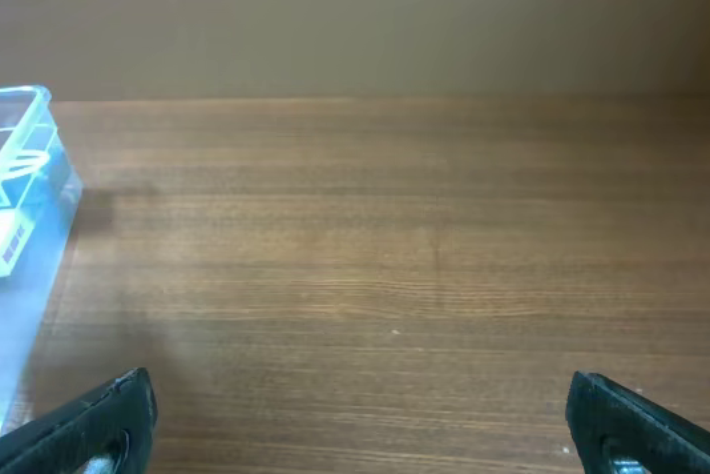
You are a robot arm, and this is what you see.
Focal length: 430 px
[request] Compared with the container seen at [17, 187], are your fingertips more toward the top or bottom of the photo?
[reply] Bottom.
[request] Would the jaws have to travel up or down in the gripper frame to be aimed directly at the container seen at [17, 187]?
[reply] Down.
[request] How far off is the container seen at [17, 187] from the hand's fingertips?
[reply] About 14.7 in.
